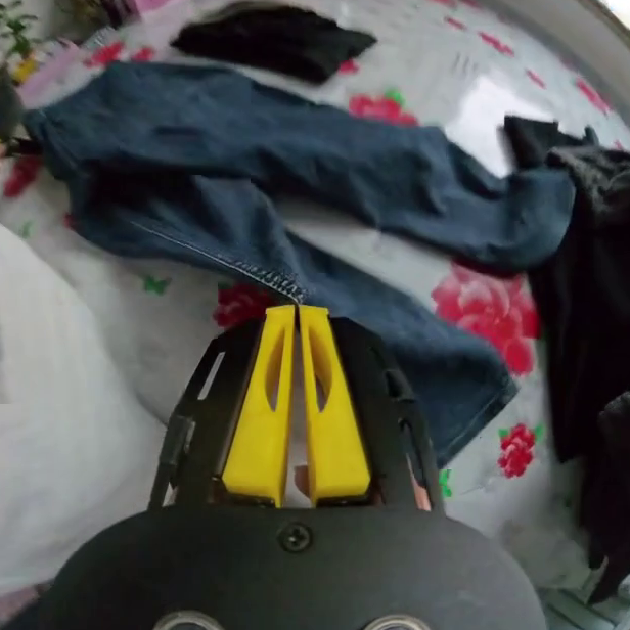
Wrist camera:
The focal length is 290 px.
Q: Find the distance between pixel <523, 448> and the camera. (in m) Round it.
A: 0.39 metres
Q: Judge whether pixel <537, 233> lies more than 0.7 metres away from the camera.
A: no
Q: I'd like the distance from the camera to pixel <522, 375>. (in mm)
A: 419 millimetres
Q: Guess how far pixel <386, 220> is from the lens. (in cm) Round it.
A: 44 centimetres
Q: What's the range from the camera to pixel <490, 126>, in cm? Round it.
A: 55 centimetres
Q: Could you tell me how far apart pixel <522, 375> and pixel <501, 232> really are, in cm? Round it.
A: 25 centimetres
